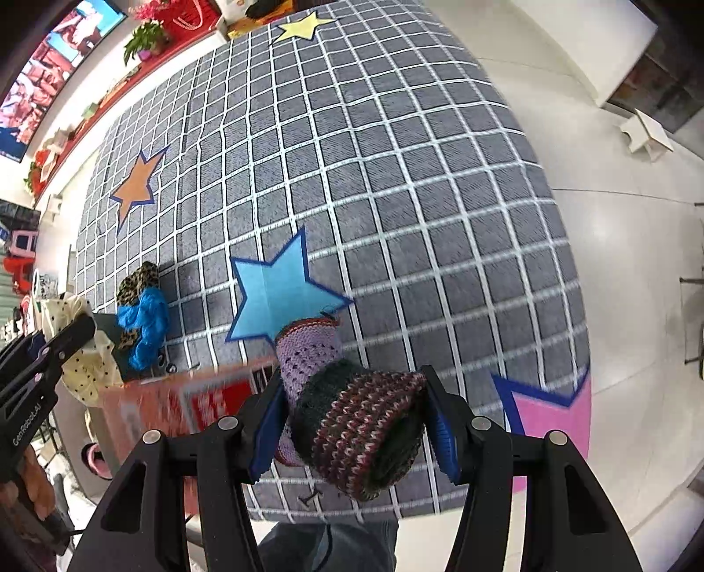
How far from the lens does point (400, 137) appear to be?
24.7cm

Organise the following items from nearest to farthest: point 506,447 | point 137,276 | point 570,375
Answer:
point 506,447
point 570,375
point 137,276

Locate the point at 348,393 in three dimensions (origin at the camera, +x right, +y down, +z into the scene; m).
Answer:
(-0.002, 0.032, 0.090)

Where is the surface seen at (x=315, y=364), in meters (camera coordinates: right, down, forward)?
(-0.015, 0.025, 0.102)

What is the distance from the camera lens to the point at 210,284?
0.898 ft

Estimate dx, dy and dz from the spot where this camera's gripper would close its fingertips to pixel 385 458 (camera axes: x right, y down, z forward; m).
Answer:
(0.009, 0.015, -0.051)

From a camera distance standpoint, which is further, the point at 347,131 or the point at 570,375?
the point at 347,131

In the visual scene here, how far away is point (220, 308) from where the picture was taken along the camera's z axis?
0.886 ft

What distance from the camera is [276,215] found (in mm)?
265

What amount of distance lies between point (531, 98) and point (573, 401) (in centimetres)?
80.5

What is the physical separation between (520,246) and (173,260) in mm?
391

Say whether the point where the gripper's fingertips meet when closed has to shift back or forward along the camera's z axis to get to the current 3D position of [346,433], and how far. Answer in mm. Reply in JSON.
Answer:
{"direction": "back", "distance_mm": 50}

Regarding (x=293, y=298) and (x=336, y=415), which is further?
(x=293, y=298)

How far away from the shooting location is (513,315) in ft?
0.720

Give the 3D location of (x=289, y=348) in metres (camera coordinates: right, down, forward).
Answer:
(-0.026, 0.019, 0.106)

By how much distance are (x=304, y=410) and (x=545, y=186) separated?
0.991 feet

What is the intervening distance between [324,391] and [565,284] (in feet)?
0.842

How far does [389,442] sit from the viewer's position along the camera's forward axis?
80 mm

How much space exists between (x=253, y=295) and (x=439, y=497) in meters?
0.289

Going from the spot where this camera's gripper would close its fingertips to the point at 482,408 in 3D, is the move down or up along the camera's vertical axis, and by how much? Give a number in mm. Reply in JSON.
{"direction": "down", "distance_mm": 64}

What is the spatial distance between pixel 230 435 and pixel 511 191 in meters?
0.290

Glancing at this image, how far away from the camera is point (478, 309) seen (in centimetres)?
22.7

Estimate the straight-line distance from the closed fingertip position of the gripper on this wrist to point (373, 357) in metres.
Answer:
0.114

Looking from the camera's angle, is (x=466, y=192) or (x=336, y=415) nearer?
(x=336, y=415)

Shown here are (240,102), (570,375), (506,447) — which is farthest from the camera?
(240,102)

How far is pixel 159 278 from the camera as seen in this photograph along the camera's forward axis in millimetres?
287

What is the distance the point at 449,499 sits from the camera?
217 mm
